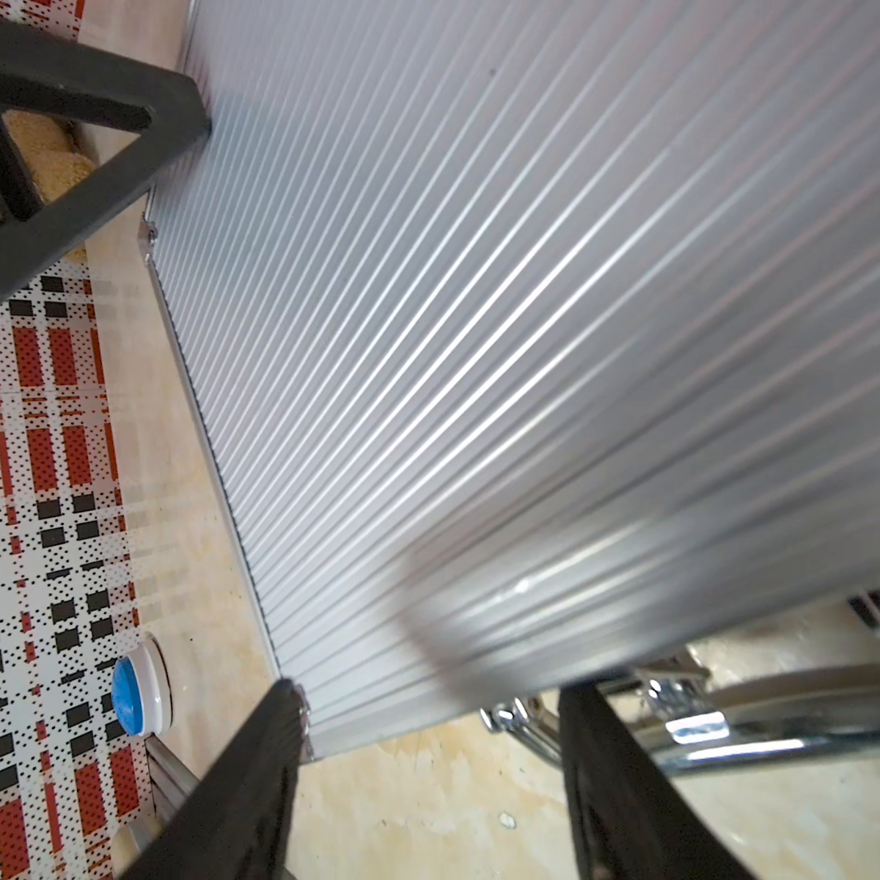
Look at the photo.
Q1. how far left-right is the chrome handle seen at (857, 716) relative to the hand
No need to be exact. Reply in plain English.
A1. It's 8 centimeters to the right.

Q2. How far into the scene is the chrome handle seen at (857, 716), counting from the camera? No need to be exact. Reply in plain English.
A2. Estimated at 9 centimeters.

